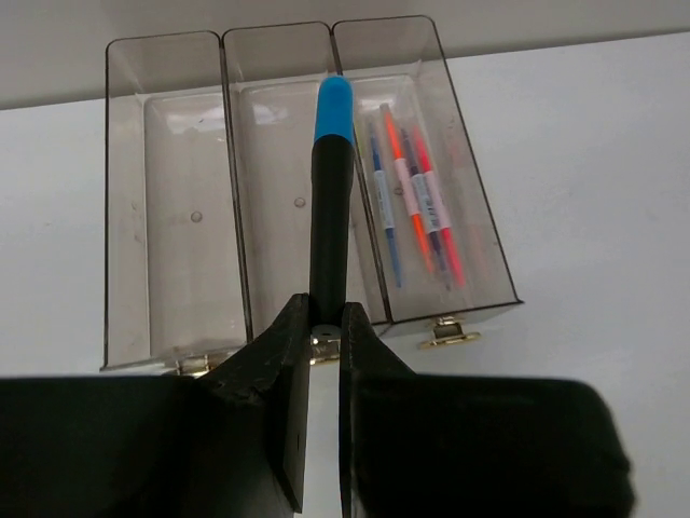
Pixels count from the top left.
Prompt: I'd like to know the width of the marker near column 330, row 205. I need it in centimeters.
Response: 1.3 centimeters

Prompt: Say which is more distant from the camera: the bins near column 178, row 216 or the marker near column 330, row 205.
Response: the bins

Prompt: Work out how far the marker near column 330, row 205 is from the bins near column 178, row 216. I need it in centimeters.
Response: 20.5 centimeters

